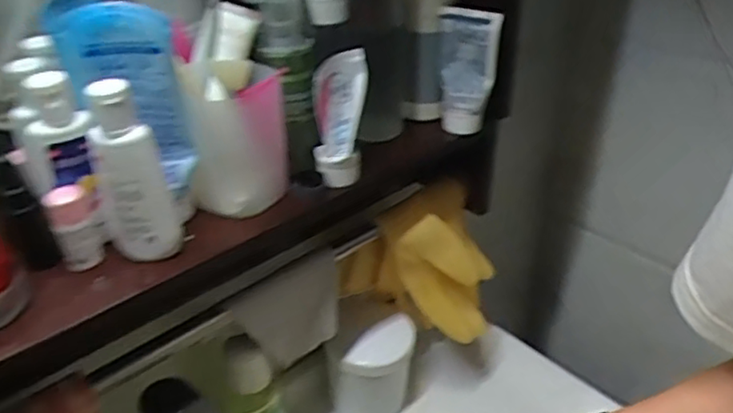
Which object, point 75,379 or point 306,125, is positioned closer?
point 75,379

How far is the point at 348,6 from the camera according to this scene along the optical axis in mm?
483

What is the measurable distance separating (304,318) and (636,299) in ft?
2.27

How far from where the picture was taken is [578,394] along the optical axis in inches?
28.21

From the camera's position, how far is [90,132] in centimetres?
38.8

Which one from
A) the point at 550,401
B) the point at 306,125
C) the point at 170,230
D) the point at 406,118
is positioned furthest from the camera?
the point at 550,401

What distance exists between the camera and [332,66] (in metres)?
0.46

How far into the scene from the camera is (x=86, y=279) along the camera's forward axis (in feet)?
1.38

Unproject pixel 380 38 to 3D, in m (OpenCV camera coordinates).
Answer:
(0.011, -0.136, 0.510)

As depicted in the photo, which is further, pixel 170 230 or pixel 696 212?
pixel 696 212

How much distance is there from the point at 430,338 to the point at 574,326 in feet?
1.24

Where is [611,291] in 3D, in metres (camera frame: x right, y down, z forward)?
(0.404, 0.140, 1.032)

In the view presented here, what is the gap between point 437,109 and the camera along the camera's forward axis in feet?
1.95

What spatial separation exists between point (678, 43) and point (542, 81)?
211mm

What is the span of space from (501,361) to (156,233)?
1.563 ft

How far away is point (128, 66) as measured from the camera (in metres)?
0.40

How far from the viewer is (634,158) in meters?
0.94

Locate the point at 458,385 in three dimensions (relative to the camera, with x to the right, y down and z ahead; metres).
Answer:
(0.108, 0.209, 0.733)

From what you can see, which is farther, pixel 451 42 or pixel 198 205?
pixel 451 42

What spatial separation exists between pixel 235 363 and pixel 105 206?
0.20 metres

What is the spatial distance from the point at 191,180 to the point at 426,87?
234 millimetres

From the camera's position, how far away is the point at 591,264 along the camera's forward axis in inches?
39.82

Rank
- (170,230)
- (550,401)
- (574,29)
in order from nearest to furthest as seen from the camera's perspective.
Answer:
(170,230) → (550,401) → (574,29)
